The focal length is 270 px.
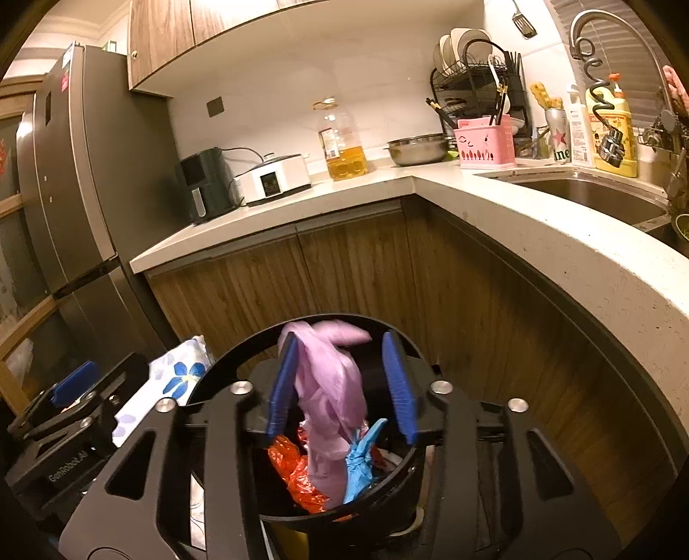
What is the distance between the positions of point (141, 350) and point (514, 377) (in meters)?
1.122

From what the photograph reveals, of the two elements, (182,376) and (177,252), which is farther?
(177,252)

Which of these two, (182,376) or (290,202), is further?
(290,202)

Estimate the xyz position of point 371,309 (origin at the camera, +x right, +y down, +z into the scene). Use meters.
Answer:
(0.093, 0.108, 0.807)

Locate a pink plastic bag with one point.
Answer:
(332,396)

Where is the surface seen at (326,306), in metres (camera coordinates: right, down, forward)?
(-0.046, 0.097, 0.801)

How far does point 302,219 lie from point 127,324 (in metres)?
0.744

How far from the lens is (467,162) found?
0.581 m

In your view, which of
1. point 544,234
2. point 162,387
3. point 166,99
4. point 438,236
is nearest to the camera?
point 544,234

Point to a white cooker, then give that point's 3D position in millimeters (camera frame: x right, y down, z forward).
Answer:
(276, 179), at (-229, -334, 863)

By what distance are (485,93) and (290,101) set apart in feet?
2.765

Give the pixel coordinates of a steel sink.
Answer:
[594,200]

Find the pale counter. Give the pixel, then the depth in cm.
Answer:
[495, 224], 26.1 cm

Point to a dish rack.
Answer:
(478, 82)

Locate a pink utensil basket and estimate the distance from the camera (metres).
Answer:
(485, 144), 0.503 metres

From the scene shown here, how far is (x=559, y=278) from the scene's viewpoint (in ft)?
0.528

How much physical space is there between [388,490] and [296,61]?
55.61 inches

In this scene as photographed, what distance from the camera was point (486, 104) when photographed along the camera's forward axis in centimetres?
68.1

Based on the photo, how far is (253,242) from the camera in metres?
0.720

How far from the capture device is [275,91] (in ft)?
3.239

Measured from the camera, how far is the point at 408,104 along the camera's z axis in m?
1.011

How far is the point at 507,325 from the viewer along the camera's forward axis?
326 mm

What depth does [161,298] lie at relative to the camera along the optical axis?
80.5 cm
